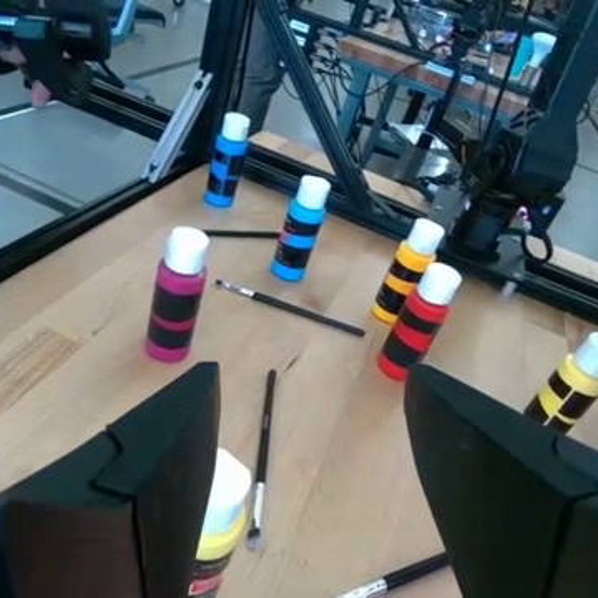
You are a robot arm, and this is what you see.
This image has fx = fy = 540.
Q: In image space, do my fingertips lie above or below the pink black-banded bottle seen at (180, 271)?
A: The fingertips appear below the pink black-banded bottle seen at (180, 271) in the photo.
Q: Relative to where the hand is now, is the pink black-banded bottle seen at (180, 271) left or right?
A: Pretty sure it's left.
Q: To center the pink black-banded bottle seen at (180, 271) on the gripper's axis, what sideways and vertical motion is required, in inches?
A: Move the gripper 2.7 in left and 2.2 in down.
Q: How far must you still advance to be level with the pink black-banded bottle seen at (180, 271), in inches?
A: Looks like 9.6 in.
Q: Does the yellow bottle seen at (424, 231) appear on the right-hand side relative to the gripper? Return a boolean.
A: true
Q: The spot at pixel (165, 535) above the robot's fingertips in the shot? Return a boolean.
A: False.
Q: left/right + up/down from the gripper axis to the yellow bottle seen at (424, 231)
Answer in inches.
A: The alignment correction needed for the yellow bottle seen at (424, 231) in the gripper's own frame is 4.9 in right and 2.2 in down.
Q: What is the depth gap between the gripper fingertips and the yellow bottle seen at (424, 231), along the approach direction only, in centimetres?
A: Still 35.9 cm.
